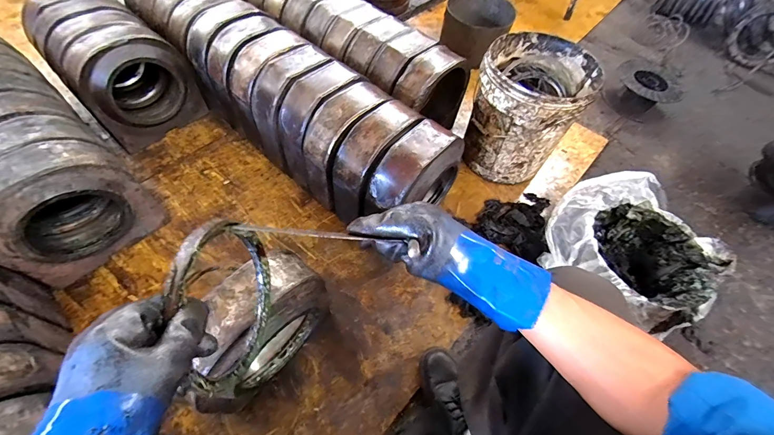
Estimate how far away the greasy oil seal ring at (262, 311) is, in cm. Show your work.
Opposite edges: (216, 218), (216, 397)
True span ≈ 21.9 cm
Span in the image = 397 - 218 = 179 px
Focal length ≈ 340 px
Distance from the camera = focal length · true span / span in the image = 340 · 21.9 / 179 = 41.6 cm
